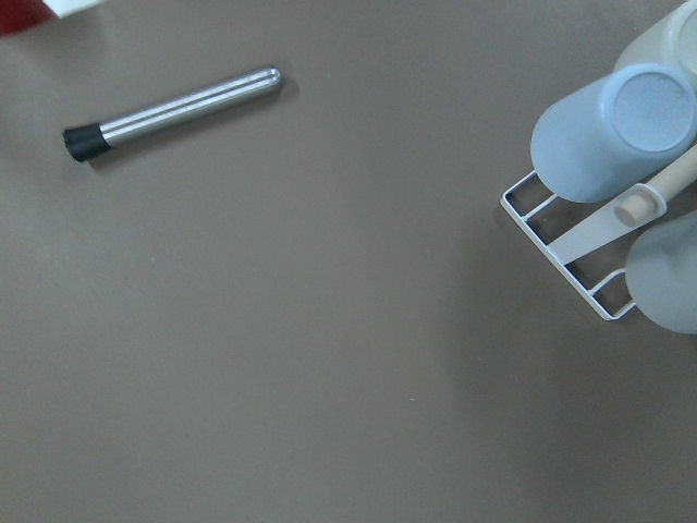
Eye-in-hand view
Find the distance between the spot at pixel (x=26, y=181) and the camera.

49.0cm

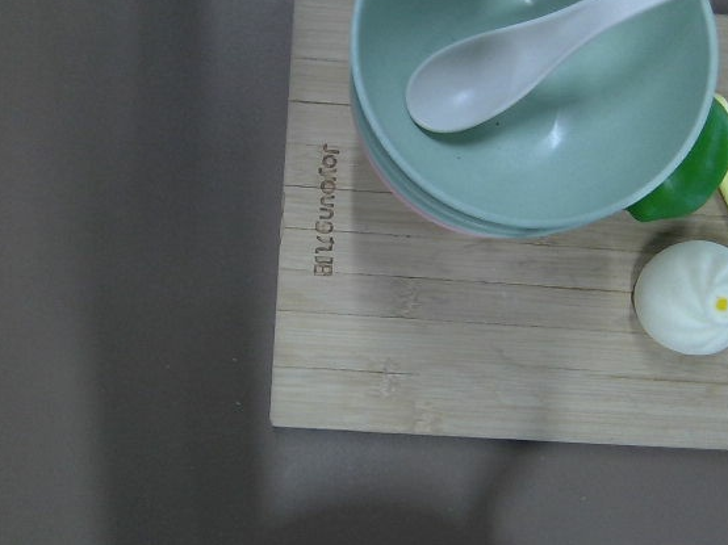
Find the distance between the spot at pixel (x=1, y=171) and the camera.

33.4cm

